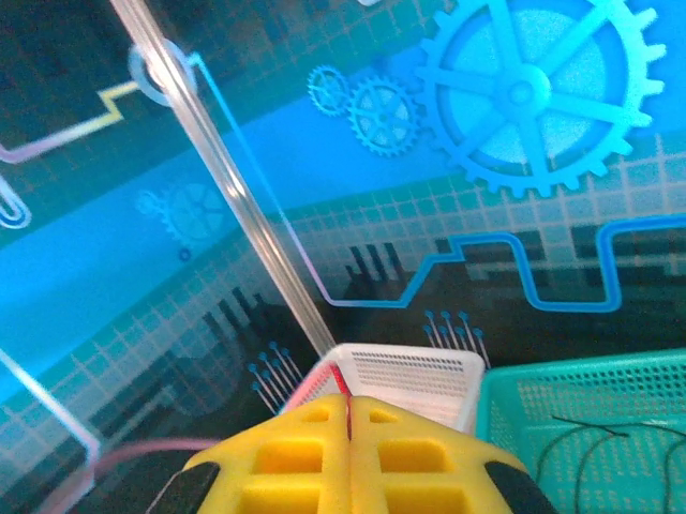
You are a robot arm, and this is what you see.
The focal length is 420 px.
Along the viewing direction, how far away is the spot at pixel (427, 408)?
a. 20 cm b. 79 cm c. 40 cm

b

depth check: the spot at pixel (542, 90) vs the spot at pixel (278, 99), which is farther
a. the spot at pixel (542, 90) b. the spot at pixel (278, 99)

b

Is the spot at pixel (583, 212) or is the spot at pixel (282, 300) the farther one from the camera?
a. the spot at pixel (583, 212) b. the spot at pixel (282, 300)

b

